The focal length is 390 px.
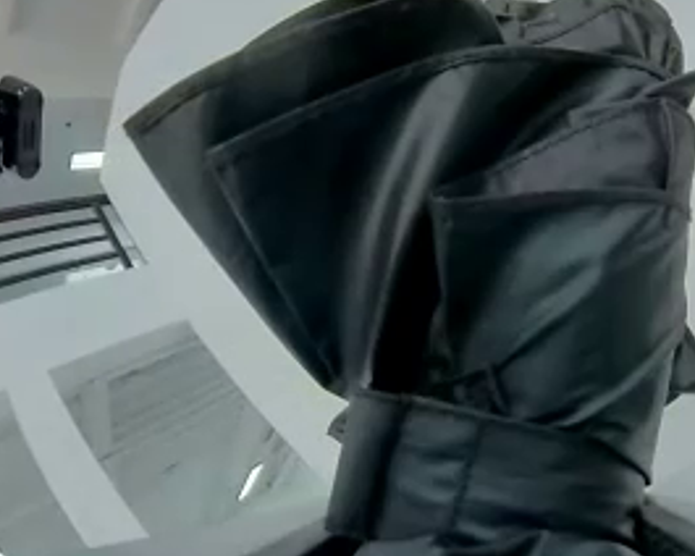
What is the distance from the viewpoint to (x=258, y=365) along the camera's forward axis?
1956 mm

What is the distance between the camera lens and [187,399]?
295.0 cm

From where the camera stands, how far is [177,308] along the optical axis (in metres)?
2.35

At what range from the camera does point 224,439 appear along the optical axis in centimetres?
380.4

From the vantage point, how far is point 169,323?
226.9 cm

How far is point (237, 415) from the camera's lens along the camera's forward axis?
3.68 metres

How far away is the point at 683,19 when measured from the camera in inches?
24.02
